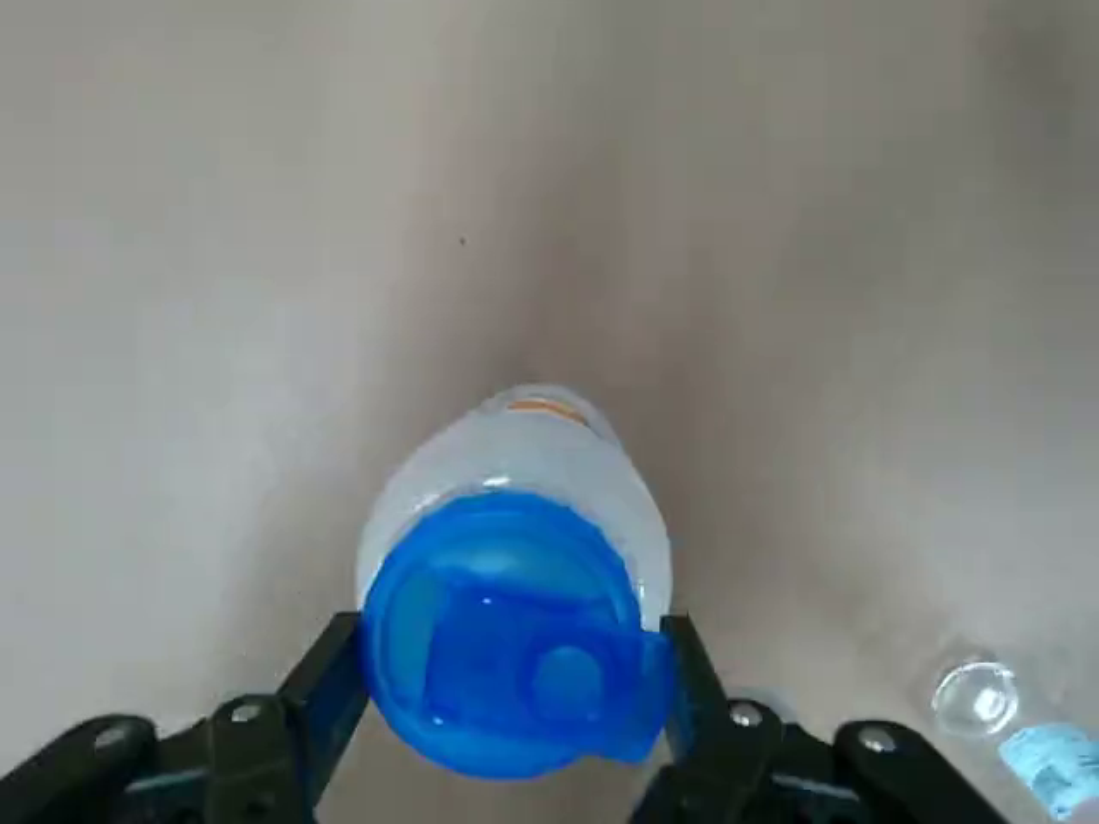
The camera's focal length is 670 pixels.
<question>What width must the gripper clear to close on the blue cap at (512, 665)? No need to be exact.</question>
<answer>6 cm</answer>
